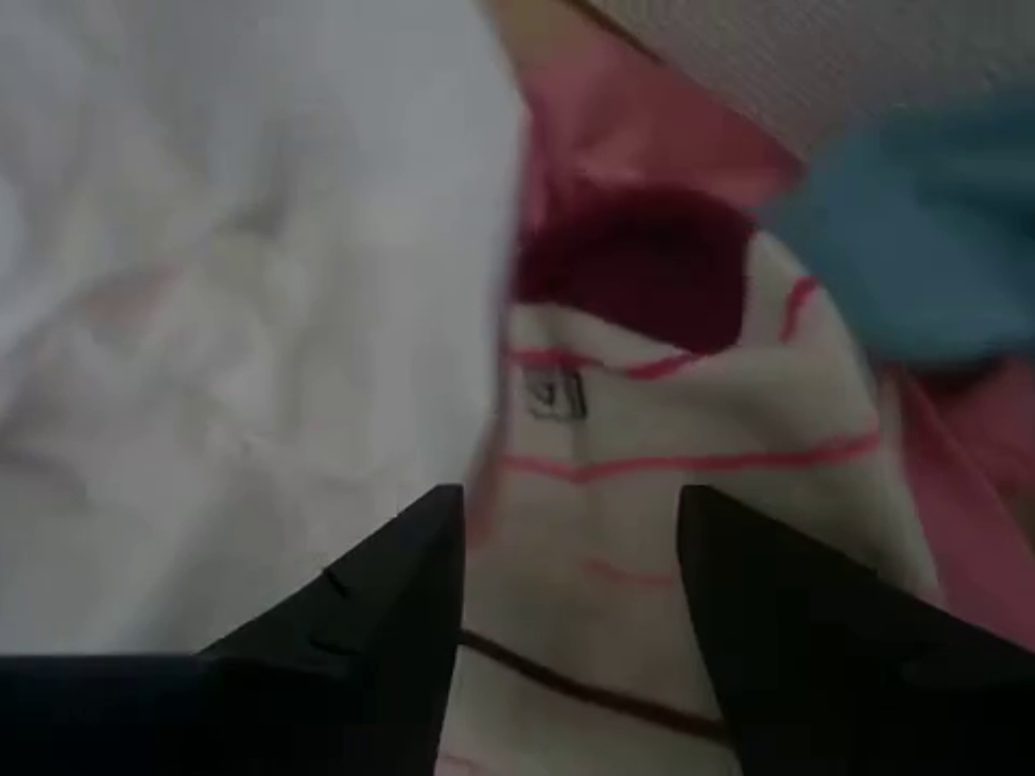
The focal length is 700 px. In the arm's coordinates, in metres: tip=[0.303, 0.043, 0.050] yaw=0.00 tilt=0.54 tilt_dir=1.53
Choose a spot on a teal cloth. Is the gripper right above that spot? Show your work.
Teal cloth: at (986, 218)
Where the gripper would land: (559, 511)
Gap right in the image ≈ 0.069 m
Gap up in the image ≈ 0.048 m
Image right, in the arm's axes = (cos(yaw), sin(yaw)) = (cos(0.00), sin(0.00)) = (1.000, 0.000)
Image up, in the arm's axes = (-sin(yaw), cos(yaw)) = (0.000, 1.000)
Move = gap right × image right + gap up × image up = 0.069 × (1.000, 0.000) + 0.048 × (0.000, 1.000) = (0.069, 0.048) m
Goal = tip + move = (0.303, 0.043) + (0.069, 0.048) = (0.372, 0.091) m
Distance to move = √(0.069² + 0.048²) = 0.084 m
Lined up (within 0.02 m)? 0.084 ≥ 0.02, so no
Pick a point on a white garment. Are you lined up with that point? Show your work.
White garment: at (162, 197)
Where the gripper would land: (559, 511)
Gap right in the image ≈ -0.079 m
Gap up in the image ≈ 0.062 m
Image right, in the arm's axes = (cos(yaw), sin(yaw)) = (cos(0.00), sin(0.00)) = (1.000, 0.000)
Image up, in the arm's axes = (-sin(yaw), cos(yaw)) = (0.000, 1.000)
Move = gap right × image right + gap up × image up = -0.079 × (1.000, 0.000) + 0.062 × (0.000, 1.000) = (-0.079, 0.062) m
Goal = tip + move = (0.303, 0.043) + (-0.079, 0.062) = (0.224, 0.105) m
Distance to move = √((-0.079)² + 0.062²) = 0.100 m
Lined up (within 0.02 m)? 0.100 ≥ 0.02, so no
